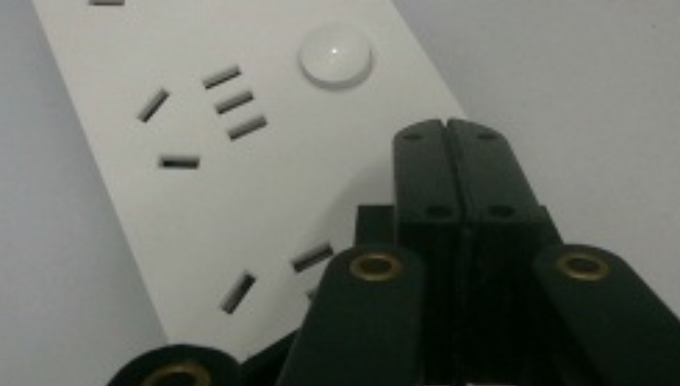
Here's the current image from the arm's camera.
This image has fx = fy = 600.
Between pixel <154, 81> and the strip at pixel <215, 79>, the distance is 0.012 m.
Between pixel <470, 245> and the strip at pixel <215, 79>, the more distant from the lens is the strip at pixel <215, 79>.
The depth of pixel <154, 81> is 0.126 m.
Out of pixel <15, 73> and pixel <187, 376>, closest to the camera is pixel <187, 376>.
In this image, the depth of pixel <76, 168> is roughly 0.155 m.
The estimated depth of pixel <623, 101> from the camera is 0.149 m.
